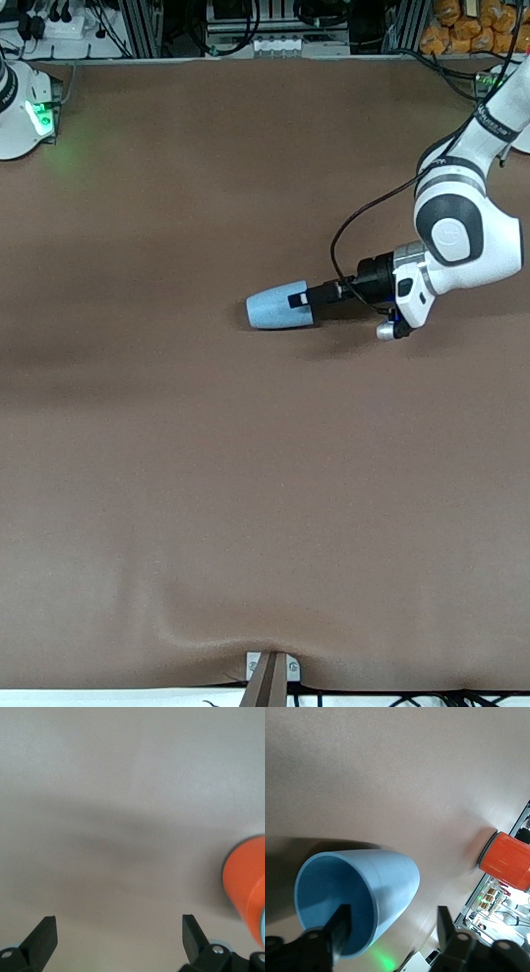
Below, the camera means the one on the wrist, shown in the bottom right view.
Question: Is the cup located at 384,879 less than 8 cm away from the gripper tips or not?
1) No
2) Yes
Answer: 2) Yes

